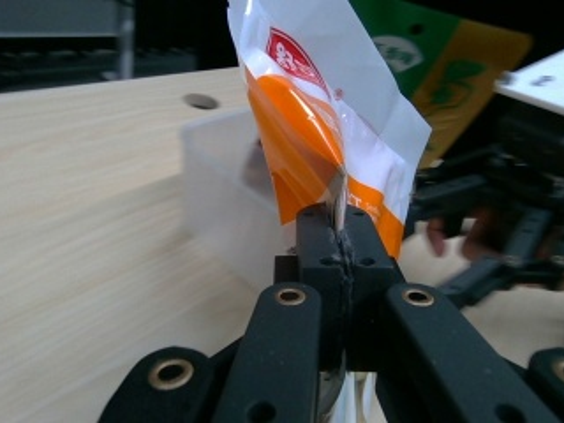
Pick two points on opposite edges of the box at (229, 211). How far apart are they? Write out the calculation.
True size ≈ 13.0 cm
Opposite edges: (210, 118), (243, 278)
Size in the image = √((243 − 210)² + (278 − 118)²) = 163 px
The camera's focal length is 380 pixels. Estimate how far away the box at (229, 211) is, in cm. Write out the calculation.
Depth = focal length × true size / size in the image = 380 × 13.0 / 163 = 30.3 cm
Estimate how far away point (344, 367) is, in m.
0.084
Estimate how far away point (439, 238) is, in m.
0.290
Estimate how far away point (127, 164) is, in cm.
37.7
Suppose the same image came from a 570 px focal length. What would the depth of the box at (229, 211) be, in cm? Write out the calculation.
Depth = focal length × true size / size in the image = 570 × 13.0 / 163 = 45.5 cm
